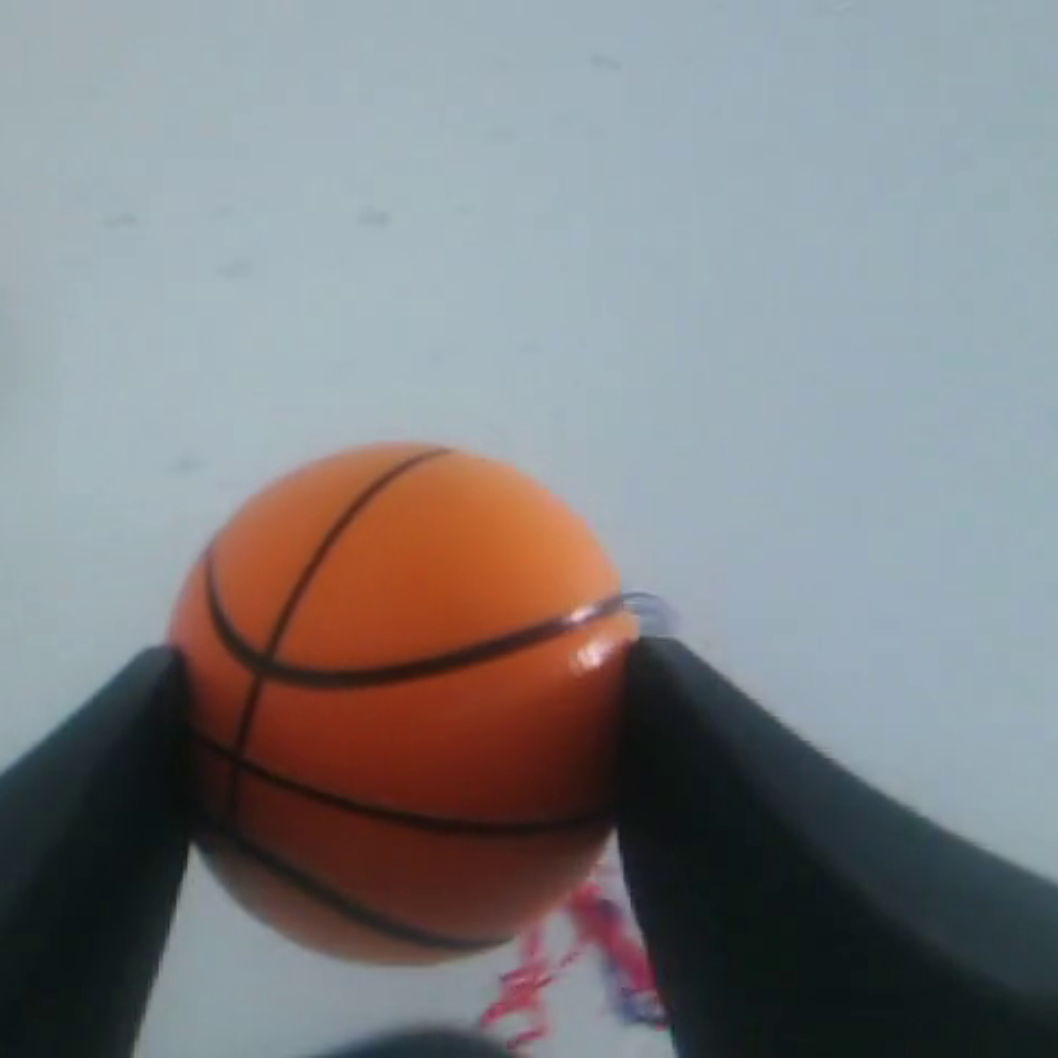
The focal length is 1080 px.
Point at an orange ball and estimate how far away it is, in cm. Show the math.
Position in the image: (402, 629)
Endpoints: (188, 676), (617, 731)
Apparent span = sqrt((617 - 188)^2 + (731 - 676)^2) = 433 px
Real span ≈ 4.5 cm
Distance from the camera = focal length * real span / apparent span = 1080 * 4.5 / 433 = 11.2 cm
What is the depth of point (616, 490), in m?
0.31
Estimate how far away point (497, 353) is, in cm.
28.0
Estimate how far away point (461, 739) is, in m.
0.10
